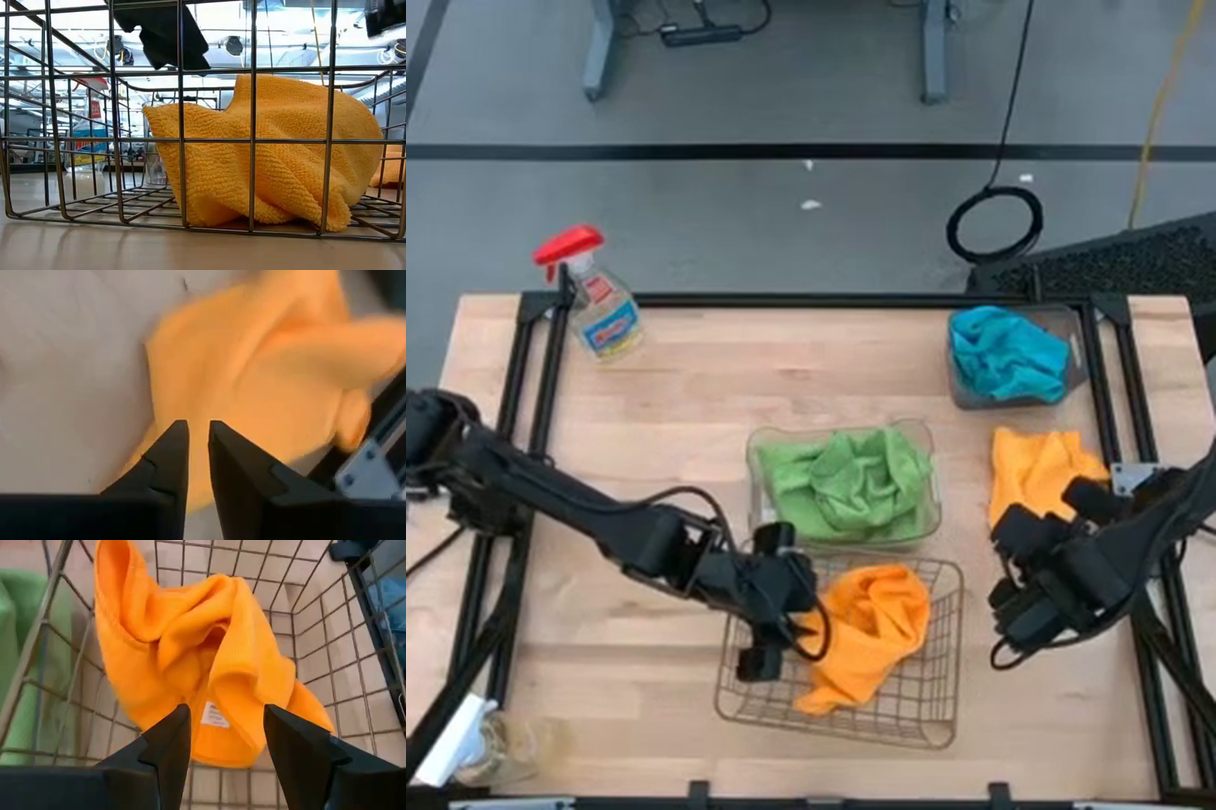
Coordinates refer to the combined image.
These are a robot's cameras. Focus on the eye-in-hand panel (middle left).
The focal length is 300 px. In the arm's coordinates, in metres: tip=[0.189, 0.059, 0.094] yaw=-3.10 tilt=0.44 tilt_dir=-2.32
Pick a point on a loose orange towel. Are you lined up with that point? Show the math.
Loose orange towel: at (245, 387)
Spot straight below the gripper: (134, 397)
Offset right in the image ≈ 0.063 m
Offset up in the image ≈ 0.009 m
Image right, in the arm's axes = (cos(yaw), sin(yaw)) = (cos(-3.10), sin(-3.10)) = (-0.999, -0.042)
Image up, in the arm's axes = (-sin(yaw), cos(yaw)) = (0.042, -0.999)
Move = offset right × image right + offset up × image up = 0.063 × (-0.999, -0.042) + 0.009 × (0.042, -0.999) = (-0.063, -0.012) m
Goal = tip + move = (0.189, 0.059) + (-0.063, -0.012) = (0.126, 0.047) m
Distance to move = √((-0.063)² + (-0.012)²) = 0.064 m
Lined up (within 0.02 m)? 0.064 ≥ 0.02, so no
